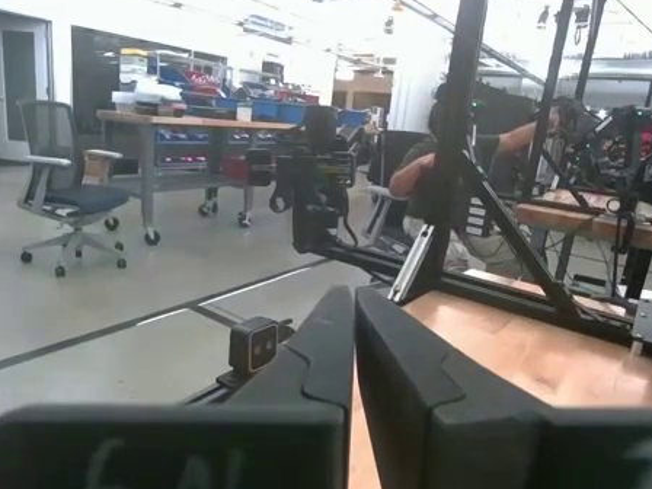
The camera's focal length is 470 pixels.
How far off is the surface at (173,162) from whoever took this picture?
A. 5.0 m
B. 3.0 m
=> A
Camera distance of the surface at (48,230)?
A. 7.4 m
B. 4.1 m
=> B
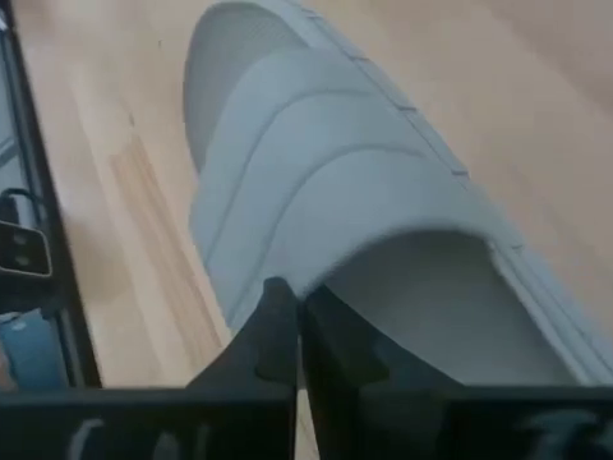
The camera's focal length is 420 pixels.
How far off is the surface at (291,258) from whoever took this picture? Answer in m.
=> 0.1 m.
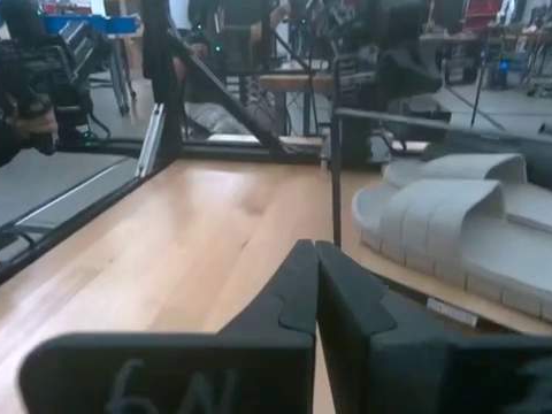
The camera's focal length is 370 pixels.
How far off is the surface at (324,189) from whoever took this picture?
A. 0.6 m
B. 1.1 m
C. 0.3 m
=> A
